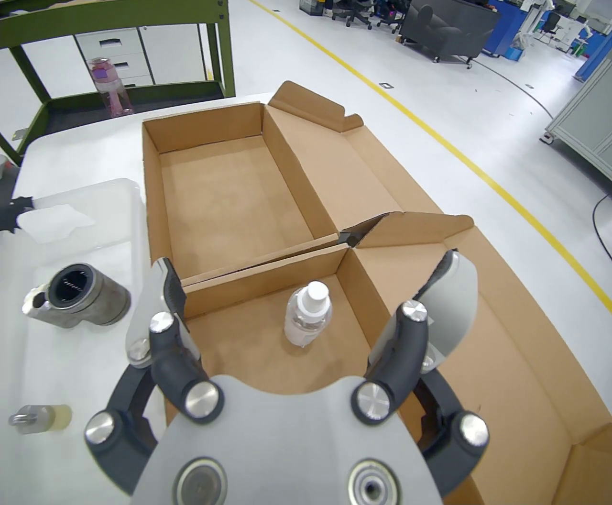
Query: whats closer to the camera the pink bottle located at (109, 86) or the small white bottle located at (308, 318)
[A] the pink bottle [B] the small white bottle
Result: [B] the small white bottle
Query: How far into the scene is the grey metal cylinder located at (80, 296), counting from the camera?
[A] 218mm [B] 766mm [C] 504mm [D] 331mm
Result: [A] 218mm
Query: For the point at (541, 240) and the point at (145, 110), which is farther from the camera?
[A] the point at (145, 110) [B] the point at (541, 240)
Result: [B] the point at (541, 240)
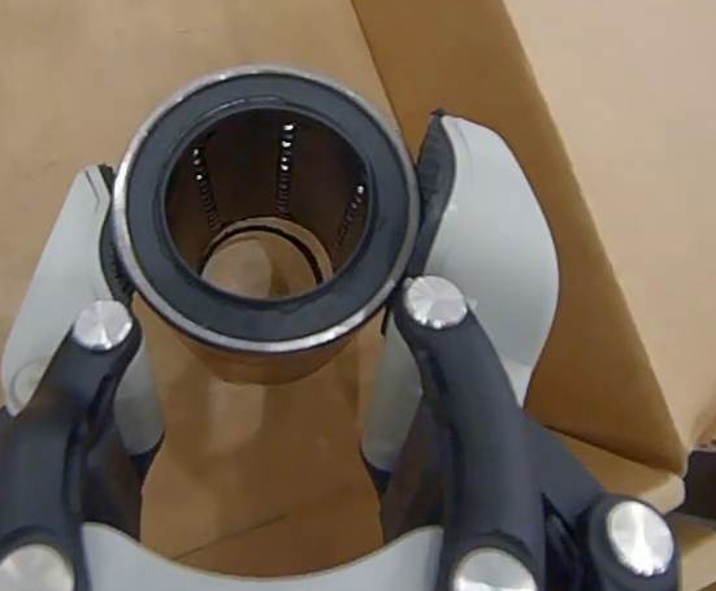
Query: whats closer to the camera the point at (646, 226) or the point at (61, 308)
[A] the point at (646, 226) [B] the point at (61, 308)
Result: [B] the point at (61, 308)
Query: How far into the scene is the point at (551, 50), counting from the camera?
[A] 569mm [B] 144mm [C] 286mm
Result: [B] 144mm
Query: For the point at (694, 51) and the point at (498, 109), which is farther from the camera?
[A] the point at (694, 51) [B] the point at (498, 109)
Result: [A] the point at (694, 51)
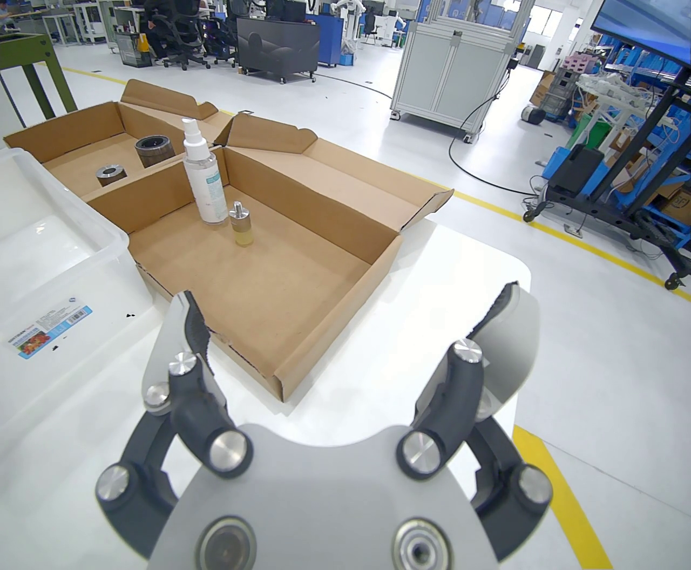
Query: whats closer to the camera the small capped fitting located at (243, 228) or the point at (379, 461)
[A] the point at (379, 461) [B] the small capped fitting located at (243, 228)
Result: [A] the point at (379, 461)
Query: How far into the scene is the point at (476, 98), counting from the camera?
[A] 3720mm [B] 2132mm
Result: [B] 2132mm
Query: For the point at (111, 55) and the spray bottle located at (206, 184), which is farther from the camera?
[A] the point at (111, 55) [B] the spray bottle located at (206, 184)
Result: [A] the point at (111, 55)
